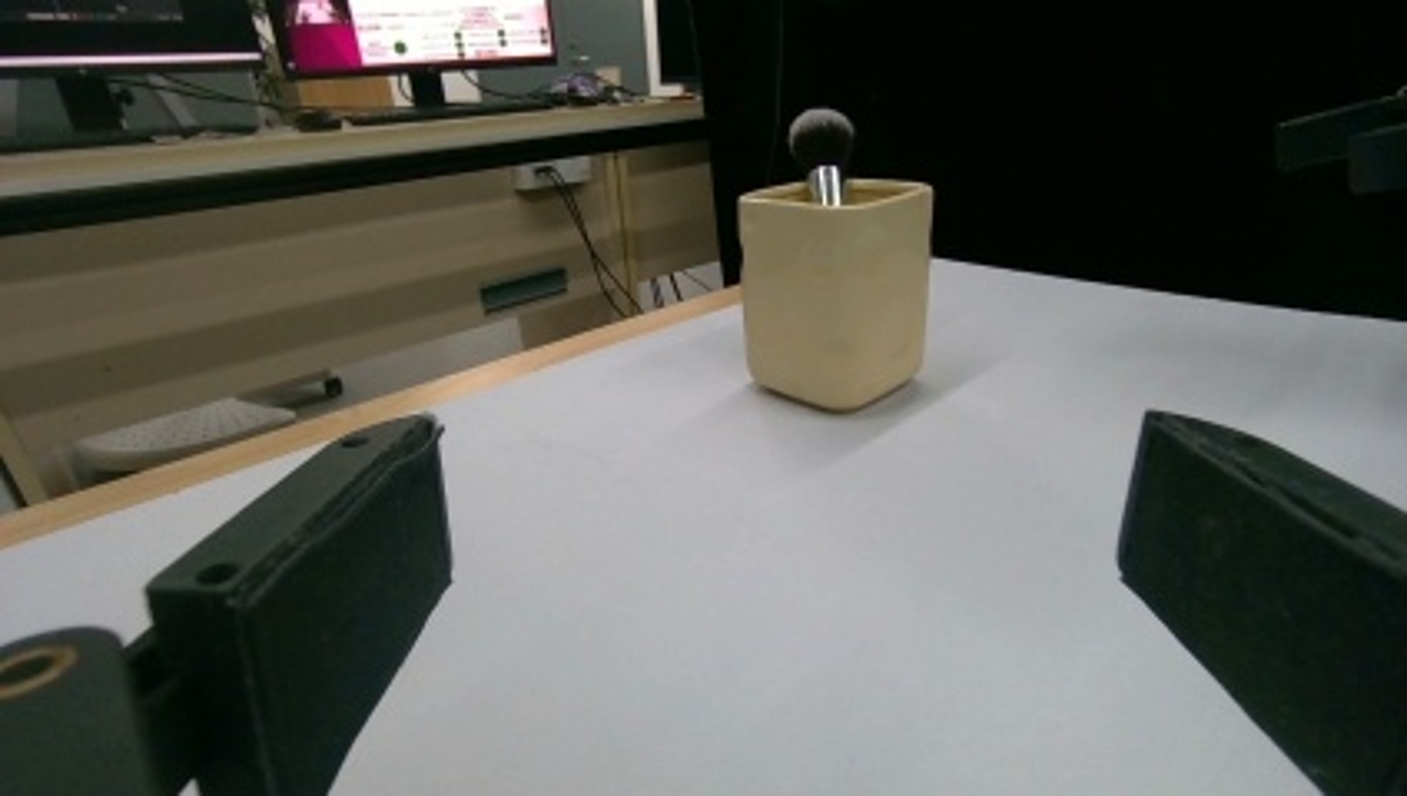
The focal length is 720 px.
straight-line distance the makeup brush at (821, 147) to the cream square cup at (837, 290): 10 centimetres
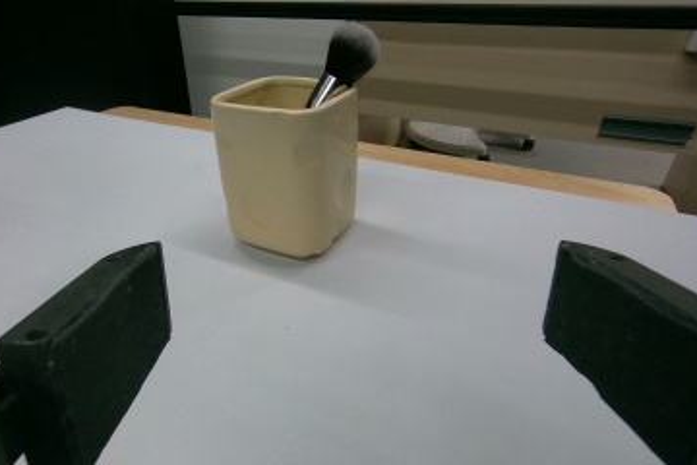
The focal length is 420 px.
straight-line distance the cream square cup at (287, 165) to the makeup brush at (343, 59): 8 centimetres
